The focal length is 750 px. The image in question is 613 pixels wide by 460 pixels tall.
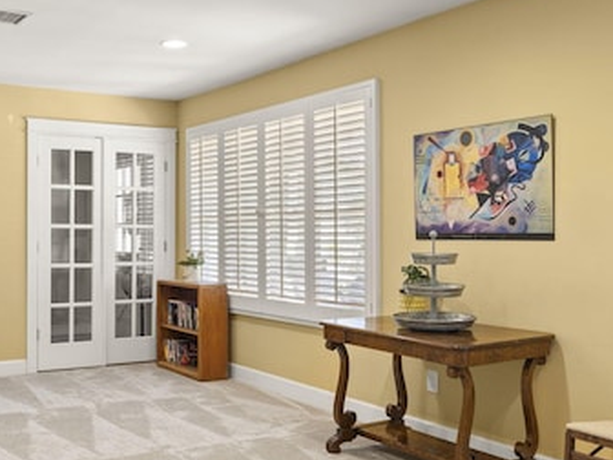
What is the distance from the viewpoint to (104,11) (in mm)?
4277

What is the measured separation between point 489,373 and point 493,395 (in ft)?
0.38

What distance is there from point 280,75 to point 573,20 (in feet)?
7.97

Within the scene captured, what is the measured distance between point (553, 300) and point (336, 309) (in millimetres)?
1641

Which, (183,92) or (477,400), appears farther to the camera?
(183,92)

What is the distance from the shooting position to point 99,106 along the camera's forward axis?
666cm

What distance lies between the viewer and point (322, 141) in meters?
5.36

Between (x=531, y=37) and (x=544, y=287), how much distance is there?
1.28 m

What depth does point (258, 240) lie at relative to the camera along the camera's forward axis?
19.5 feet

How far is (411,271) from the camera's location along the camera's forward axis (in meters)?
4.26

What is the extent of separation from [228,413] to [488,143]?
2412 millimetres

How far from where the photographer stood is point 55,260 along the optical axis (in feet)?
21.0

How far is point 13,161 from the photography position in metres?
6.19

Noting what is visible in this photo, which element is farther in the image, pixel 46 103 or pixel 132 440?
pixel 46 103

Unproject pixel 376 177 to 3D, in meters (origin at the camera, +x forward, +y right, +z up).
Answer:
(4.91, 0.43, 0.33)

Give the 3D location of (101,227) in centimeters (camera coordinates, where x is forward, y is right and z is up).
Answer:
(664, -186, 2)

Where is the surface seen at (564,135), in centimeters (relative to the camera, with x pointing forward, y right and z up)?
(390, 124, 46)

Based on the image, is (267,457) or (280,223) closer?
(267,457)

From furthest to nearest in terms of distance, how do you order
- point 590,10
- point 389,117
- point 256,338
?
1. point 256,338
2. point 389,117
3. point 590,10

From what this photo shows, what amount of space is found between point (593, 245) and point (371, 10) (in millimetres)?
1775

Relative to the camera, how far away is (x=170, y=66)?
18.6ft

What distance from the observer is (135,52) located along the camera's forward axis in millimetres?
5209

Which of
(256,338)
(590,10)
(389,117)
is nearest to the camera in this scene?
(590,10)
